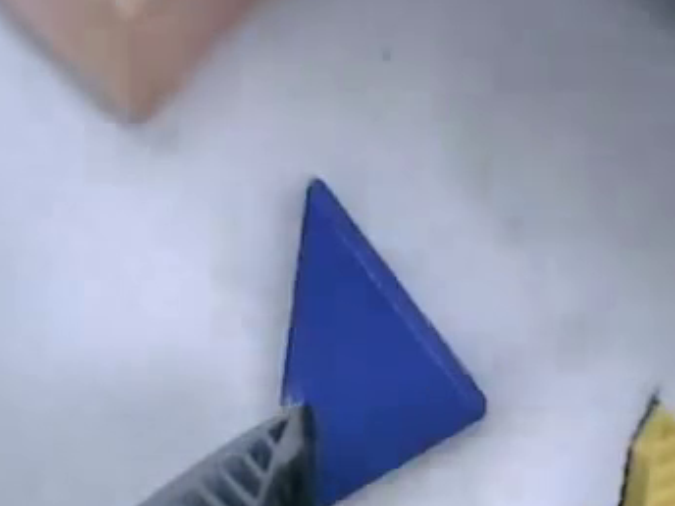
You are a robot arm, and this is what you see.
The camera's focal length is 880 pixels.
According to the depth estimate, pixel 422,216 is 14.1 cm from the camera.
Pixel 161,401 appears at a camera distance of 15.8 cm.
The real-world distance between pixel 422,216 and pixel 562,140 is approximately 2.4 cm.
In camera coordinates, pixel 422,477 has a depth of 15.5 cm.
